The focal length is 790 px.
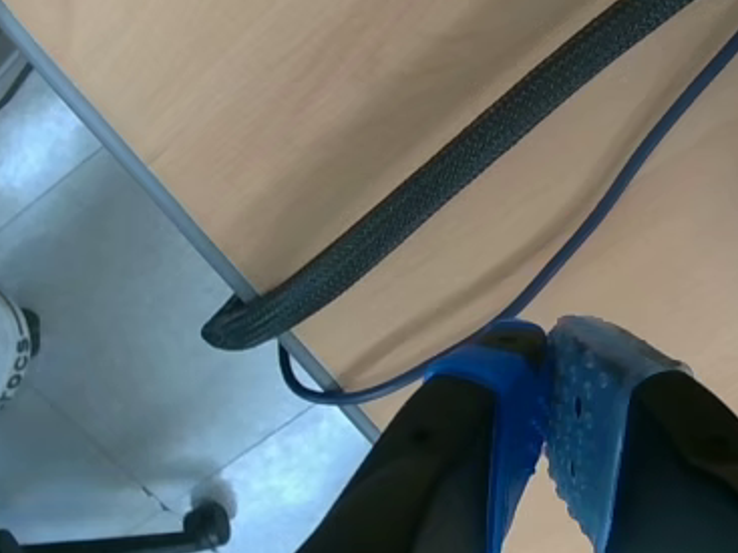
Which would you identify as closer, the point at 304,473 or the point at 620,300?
the point at 620,300

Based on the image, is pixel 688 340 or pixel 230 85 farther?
pixel 688 340

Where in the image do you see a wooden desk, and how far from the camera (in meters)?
(429, 69), 0.284 meters

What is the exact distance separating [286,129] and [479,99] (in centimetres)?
7.0

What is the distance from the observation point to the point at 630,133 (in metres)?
0.289

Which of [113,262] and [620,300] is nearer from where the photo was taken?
[620,300]

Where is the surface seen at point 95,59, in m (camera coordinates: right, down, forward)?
(-0.092, -0.074, 0.288)

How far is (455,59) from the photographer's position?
0.928 feet

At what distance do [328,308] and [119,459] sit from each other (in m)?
0.973

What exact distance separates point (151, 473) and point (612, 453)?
3.884 ft

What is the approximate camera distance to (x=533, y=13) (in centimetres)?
27.6

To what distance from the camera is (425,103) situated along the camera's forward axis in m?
0.289

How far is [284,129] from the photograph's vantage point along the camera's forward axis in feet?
0.966

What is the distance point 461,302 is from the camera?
0.317 metres

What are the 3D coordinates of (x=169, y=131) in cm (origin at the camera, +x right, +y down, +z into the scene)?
(-7.0, -5.1, 29.7)

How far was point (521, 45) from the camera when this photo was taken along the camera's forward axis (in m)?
0.280

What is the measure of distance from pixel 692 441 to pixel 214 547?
1.260m

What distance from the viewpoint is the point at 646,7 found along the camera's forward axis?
0.803ft
